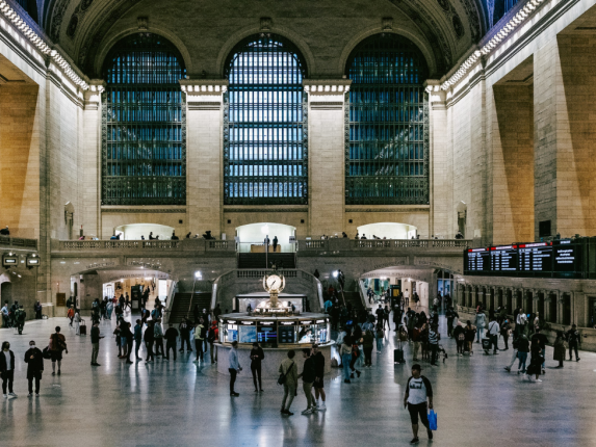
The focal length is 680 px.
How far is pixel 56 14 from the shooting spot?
3376 centimetres

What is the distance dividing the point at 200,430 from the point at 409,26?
3633 centimetres

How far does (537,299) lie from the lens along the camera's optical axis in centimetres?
2457

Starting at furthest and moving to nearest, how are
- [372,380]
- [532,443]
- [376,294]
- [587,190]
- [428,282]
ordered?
[376,294] > [428,282] > [587,190] > [372,380] > [532,443]

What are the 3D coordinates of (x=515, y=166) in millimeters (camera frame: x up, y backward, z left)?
(2738, -33093, -10494)

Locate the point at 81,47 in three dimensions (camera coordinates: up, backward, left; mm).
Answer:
(10302, -39313, 12640)

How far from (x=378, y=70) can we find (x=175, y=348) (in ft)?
97.4

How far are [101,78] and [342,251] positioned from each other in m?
19.4

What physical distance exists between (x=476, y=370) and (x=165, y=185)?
29635mm

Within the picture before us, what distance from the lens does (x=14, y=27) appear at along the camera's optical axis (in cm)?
2868

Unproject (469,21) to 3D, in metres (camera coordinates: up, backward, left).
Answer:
(10.46, -35.36, -8.87)

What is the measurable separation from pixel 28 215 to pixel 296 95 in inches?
725

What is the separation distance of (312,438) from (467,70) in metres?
30.4

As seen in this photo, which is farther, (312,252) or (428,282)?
(428,282)

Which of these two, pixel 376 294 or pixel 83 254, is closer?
pixel 83 254

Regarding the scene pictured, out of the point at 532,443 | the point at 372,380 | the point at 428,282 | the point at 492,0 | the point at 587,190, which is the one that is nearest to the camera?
the point at 532,443

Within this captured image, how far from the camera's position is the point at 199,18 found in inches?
1627

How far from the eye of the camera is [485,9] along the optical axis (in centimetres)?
3349

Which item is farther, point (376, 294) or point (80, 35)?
point (376, 294)

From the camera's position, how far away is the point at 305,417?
36.5ft

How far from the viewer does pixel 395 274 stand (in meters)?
39.1

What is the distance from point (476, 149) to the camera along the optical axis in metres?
35.6

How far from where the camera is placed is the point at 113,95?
42.3m
